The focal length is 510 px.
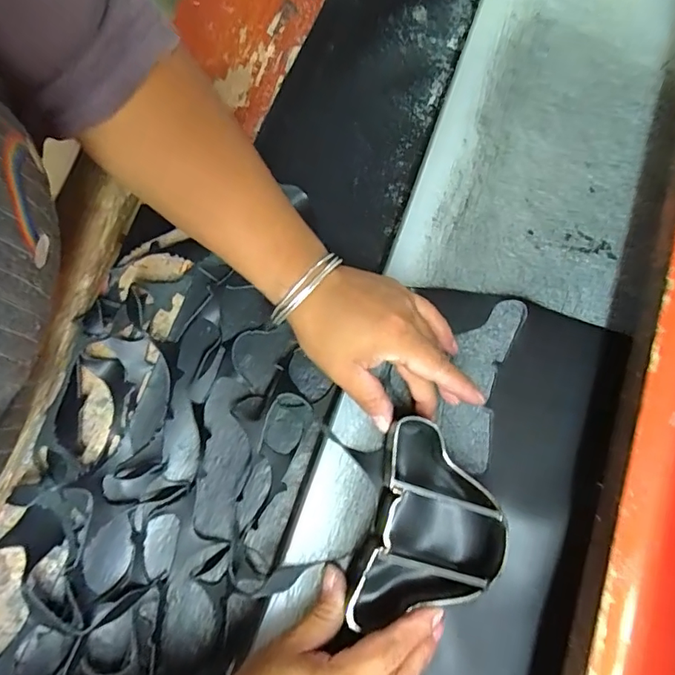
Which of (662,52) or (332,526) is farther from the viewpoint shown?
(662,52)

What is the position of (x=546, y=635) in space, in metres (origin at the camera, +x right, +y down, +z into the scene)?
(0.159, 0.226, 0.389)

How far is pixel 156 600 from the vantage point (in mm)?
370

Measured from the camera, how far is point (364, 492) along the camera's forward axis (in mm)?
368

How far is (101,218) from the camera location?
35.9cm

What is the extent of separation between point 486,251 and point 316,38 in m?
0.235

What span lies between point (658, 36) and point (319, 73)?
0.304 metres

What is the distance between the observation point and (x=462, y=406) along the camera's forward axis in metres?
0.384

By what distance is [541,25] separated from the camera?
0.442m

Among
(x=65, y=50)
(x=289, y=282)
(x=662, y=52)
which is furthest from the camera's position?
(x=662, y=52)

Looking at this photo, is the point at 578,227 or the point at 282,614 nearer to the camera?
the point at 282,614

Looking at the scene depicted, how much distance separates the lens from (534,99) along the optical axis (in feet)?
1.411

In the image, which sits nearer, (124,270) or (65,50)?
(65,50)

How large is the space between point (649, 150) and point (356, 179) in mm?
251

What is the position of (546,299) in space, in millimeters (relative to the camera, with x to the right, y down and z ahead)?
(167, -31, 404)

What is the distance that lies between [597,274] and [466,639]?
29.7 cm

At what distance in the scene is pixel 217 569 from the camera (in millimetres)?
381

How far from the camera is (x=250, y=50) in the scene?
1.414ft

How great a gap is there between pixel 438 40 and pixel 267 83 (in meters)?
0.167

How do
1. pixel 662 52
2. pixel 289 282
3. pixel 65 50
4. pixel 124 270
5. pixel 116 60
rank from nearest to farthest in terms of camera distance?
pixel 65 50, pixel 116 60, pixel 289 282, pixel 124 270, pixel 662 52

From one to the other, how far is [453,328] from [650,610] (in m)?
0.213

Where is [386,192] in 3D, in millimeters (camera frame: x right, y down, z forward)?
(43, -127, 443)

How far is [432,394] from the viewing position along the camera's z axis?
0.362 meters
